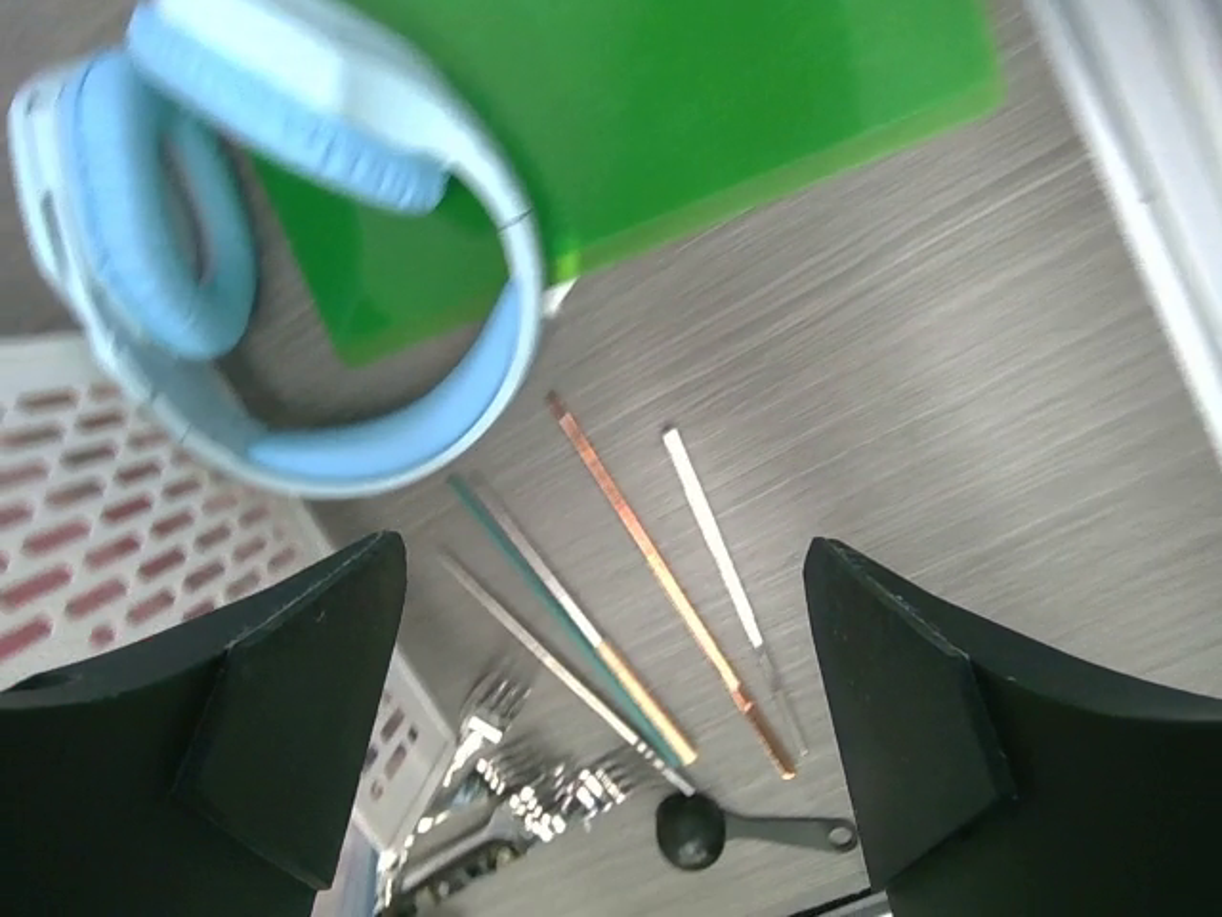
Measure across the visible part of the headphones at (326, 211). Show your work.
True span ≈ 17.3 cm
Endpoints: (101, 366), (470, 113)
Span in the image = √((470 − 101)² + (366 − 113)²) = 447 px
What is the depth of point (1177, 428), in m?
0.328
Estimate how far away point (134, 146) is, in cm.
26.1
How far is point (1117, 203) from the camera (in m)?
0.311
